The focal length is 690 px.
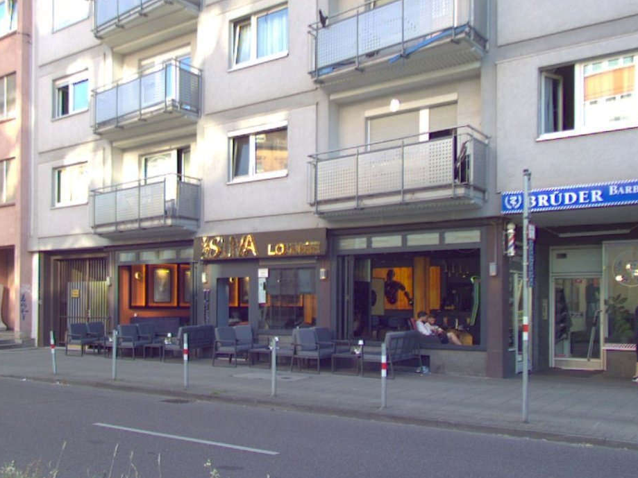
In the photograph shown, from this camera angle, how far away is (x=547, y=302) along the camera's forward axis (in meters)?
16.5

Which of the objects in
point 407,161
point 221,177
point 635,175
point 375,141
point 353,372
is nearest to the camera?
point 635,175

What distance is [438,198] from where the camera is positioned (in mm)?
13623

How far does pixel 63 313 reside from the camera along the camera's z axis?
2223 cm

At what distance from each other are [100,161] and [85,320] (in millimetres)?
5085

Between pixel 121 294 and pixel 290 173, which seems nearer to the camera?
pixel 290 173

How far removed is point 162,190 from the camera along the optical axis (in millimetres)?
17359

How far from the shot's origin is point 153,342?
18.4 meters

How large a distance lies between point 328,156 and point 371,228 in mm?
1949

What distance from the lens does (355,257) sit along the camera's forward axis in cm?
1596

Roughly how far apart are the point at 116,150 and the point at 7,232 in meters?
5.52

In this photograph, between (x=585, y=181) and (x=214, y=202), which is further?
(x=214, y=202)

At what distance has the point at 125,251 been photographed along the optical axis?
19.8 m

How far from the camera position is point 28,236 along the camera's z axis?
22.2 m

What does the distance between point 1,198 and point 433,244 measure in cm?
1555

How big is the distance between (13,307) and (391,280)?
14.2 meters

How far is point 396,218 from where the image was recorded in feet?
49.6

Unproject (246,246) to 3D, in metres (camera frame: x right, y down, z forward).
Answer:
(-1.78, 0.18, 16.79)

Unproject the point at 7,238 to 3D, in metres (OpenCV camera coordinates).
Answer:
(-10.60, -0.07, 22.43)

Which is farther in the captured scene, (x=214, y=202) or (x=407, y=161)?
(x=214, y=202)

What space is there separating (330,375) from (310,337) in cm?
106

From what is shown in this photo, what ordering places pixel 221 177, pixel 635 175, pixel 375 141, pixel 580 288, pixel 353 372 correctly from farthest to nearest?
pixel 580 288 > pixel 221 177 > pixel 375 141 > pixel 353 372 > pixel 635 175

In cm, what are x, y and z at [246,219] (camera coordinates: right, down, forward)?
(-182, -48, 1723)
